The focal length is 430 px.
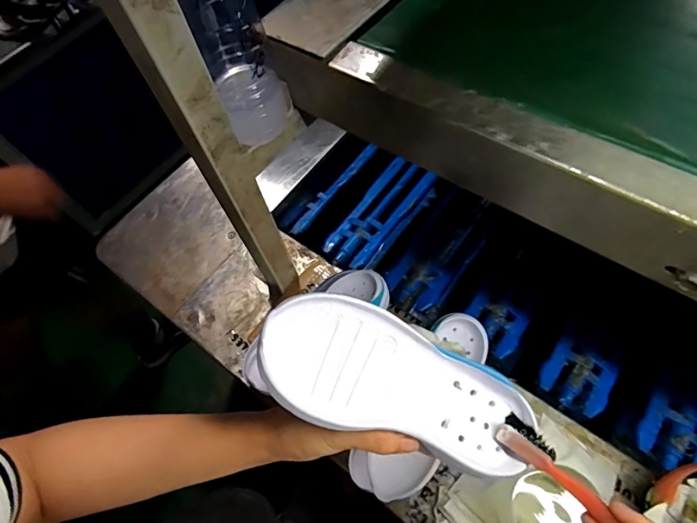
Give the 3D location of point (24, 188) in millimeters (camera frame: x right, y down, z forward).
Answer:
(-514, -116, 683)

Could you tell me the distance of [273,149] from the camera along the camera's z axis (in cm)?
48.2

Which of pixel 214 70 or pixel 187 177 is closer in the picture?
pixel 214 70

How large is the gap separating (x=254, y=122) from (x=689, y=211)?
37.1cm

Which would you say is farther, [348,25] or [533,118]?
[348,25]

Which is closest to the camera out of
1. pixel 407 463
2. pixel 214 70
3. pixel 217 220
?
pixel 214 70

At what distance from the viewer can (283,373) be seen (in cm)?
27.9

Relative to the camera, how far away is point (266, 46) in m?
0.42

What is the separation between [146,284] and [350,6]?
1.835 feet

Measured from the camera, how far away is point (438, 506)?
1.752 feet

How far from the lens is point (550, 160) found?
32.3 cm

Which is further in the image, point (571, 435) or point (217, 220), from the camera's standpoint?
point (217, 220)

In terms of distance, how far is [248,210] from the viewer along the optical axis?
51.0 centimetres

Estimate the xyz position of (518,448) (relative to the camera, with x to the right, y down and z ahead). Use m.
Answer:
(0.129, 0.142, 0.326)

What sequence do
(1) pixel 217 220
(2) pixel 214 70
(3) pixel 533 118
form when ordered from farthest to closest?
(1) pixel 217 220 > (2) pixel 214 70 > (3) pixel 533 118

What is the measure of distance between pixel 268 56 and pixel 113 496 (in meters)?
0.41

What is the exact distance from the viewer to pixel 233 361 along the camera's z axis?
2.178 ft

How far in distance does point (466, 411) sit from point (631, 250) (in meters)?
0.18

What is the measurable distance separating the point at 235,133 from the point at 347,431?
0.30m

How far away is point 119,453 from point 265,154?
318 mm

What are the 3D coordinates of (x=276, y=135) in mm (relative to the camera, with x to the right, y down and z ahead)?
(-78, -135, 461)

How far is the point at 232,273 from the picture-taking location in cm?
73.7

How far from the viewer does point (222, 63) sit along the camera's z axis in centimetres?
44.3
